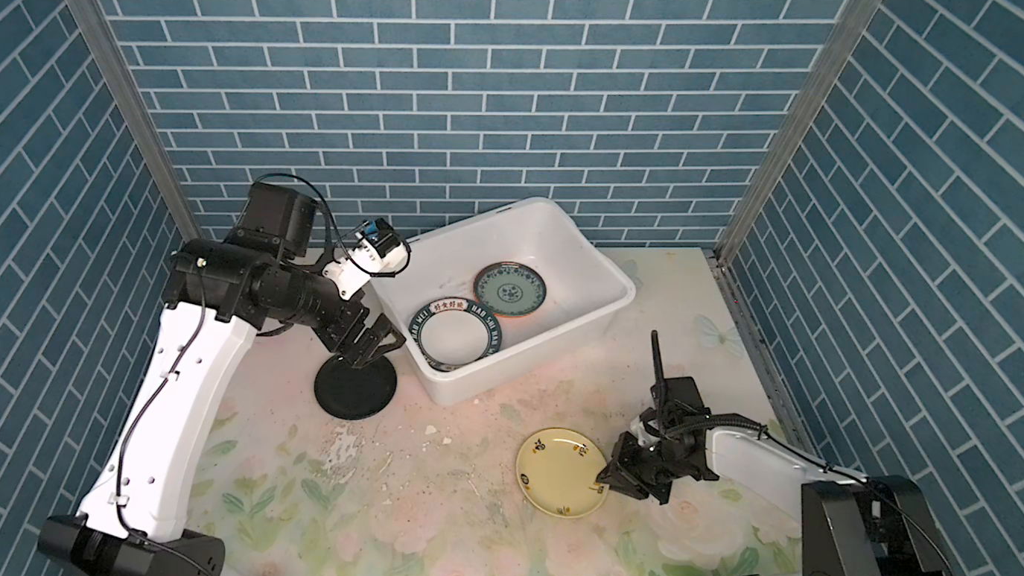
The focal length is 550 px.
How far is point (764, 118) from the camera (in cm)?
102.7
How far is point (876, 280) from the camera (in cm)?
84.4
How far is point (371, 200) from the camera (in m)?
1.164
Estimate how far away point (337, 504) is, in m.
0.876
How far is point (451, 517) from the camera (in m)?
0.865
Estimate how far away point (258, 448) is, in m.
0.940
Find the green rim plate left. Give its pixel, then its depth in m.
(452, 334), 1.068 m
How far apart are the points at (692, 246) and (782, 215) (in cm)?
20.0
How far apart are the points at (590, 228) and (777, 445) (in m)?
0.718
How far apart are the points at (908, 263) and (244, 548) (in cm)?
106.0
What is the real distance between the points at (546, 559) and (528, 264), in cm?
60.6
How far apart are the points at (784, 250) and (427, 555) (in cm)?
88.0
